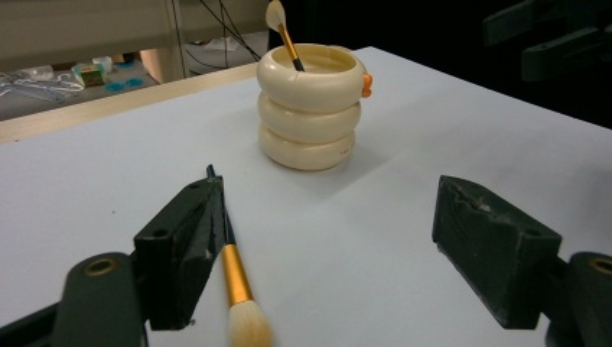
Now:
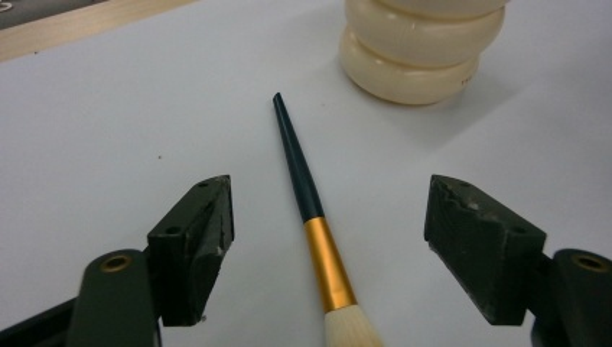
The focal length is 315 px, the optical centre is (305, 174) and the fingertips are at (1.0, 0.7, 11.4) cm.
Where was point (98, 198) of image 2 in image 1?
[56, 243]
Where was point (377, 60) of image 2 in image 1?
[284, 141]
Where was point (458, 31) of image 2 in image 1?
[329, 118]
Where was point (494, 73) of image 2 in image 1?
[369, 147]
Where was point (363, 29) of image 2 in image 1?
[270, 121]
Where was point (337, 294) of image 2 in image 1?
[238, 292]
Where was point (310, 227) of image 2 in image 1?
[224, 250]
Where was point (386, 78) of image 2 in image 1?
[289, 152]
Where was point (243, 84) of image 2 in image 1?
[183, 160]
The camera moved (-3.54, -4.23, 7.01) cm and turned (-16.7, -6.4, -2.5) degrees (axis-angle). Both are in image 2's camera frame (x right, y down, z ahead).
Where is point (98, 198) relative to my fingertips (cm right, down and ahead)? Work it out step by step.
Same point in image 1: (56, 243)
Lens distortion: small
With the camera's turn undone = (56, 243) rotated by (16.7, 6.4, 2.5) degrees = (111, 139)
Disparity in y = 139 − 198 = -59 px
Pixels from centre = 139 − 174 = -35 px
Depth = (focal length × move down − pixels from centre × move ahead) ÷ disparity = (315 × (-4.23) − (-35) × 7.01) ÷ (-59) = (-1332.45 − (-245.35)) ÷ (-59) = -1087.1 ÷ (-59) = 18.4 cm
Right of the camera ≈ -12.3 cm
Down from the camera ≈ 1.4 cm
From the fingertips = (right, down, depth) − fingertips = (-12.3, 1.4, 18.4) − (1.0, 0.7, 11.4) = (-13.3, 0.7, 7.0) cm
Between the fingers? no
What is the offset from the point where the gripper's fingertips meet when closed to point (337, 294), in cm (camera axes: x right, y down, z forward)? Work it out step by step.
Same point in image 1: (238, 292)
Lens distortion: small
With the camera's turn undone = (238, 292) rotated by (16.7, 6.4, 2.5) degrees = (274, 192)
Disparity in y = 192 − 294 = -102 px
Pixels from centre = 192 − 174 = 18 px
Depth = (focal length × move down − pixels from centre × move ahead) ÷ disparity = (315 × (-4.23) − 18 × 7.01) ÷ (-102) = (-1332.45 − 126.18) ÷ (-102) = -1458.63 ÷ (-102) = 14.3 cm
Right of the camera = (x − centre x) × depth ÷ focal length = (337 − 305) × 14.3 ÷ 315 = 1.5 cm
Down from the camera = (y − centre y) × depth ÷ focal length = (294 − 174) × 14.3 ÷ 315 = 5.4 cm
From the fingertips = (right, down, depth) − fingertips = (1.5, 5.4, 14.3) − (1.0, 0.7, 11.4) = (0.5, 4.7, 2.9) cm
Between the fingers? no
